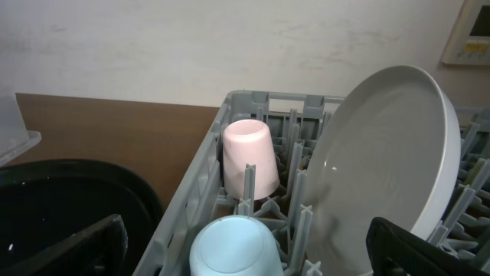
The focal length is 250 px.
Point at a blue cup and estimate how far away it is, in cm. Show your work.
Position in the image: (230, 245)
Endpoints: (191, 245), (276, 245)
Size in the image = 276 - 191 = 85 px
True size ≈ 5.8 cm
Distance from the camera = focal length * true size / size in the image = 250 * 5.8 / 85 = 17.1 cm
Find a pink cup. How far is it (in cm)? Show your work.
Position in the image: (250, 156)
Endpoints: (223, 162), (274, 157)
Size in the image = sqrt((274 - 223)^2 + (162 - 157)^2) = 51 px
True size ≈ 6.5 cm
Distance from the camera = focal length * true size / size in the image = 250 * 6.5 / 51 = 31.9 cm
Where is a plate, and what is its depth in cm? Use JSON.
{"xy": [390, 153], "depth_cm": 20.5}
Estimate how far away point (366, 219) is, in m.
0.214
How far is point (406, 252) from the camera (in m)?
0.072
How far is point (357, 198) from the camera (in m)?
0.236
